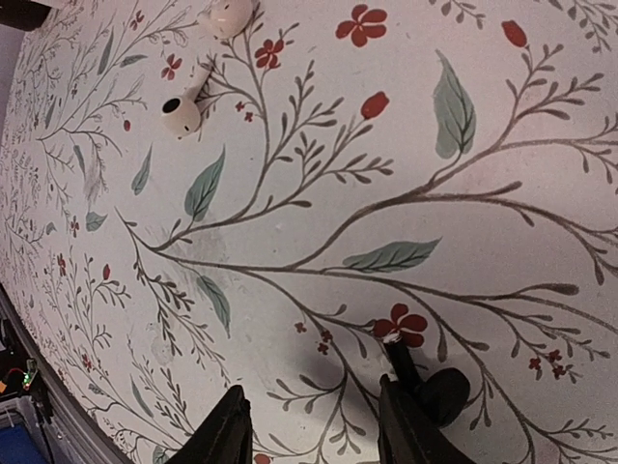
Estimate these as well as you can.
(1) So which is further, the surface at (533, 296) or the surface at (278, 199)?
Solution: surface at (278, 199)
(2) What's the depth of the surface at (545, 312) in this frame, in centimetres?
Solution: 7.2
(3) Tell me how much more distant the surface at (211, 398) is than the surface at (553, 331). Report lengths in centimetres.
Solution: 6.0
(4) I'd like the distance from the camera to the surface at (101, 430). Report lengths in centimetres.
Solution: 21.2
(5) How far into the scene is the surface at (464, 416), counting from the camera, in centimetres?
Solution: 8.3
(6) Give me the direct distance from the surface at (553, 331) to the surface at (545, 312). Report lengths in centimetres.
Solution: 0.6
